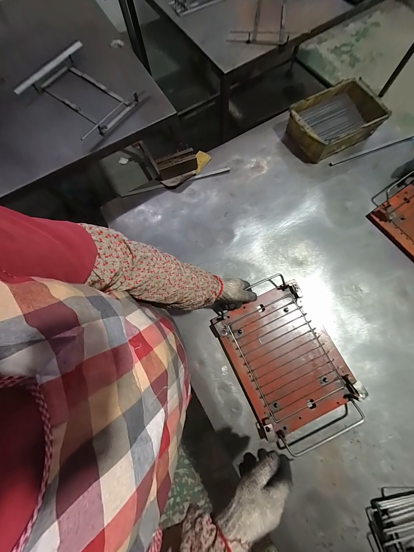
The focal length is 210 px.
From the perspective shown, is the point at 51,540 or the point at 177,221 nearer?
the point at 51,540

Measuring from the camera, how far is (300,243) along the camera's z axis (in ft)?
1.976

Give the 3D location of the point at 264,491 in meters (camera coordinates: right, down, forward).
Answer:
(0.087, 0.325, 0.316)

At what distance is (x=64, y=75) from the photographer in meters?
0.619

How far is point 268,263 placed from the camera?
59.1 cm

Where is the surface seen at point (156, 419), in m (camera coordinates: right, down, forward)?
(-0.054, 0.155, 0.227)

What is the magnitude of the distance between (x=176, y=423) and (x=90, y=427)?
0.509 feet

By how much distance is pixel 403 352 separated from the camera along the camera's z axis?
517 mm

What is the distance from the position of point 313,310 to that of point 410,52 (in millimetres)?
1649

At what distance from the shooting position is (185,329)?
0.560m

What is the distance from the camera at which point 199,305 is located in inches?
18.37

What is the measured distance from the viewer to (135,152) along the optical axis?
150.5cm

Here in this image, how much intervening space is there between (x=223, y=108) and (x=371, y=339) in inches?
39.42

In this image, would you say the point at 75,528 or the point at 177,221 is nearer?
the point at 75,528

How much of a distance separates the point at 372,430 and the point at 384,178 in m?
0.699

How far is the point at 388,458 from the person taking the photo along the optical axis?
1.508ft

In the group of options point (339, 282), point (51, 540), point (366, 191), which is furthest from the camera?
point (366, 191)

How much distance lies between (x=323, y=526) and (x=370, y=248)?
657 millimetres

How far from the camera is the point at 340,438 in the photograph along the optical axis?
0.479 metres

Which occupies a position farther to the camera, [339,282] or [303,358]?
[339,282]

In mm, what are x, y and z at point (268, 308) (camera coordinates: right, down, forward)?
(162, 84, 549)

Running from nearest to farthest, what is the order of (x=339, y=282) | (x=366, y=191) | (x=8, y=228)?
(x=8, y=228) < (x=339, y=282) < (x=366, y=191)

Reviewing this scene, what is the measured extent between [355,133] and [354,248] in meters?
0.340
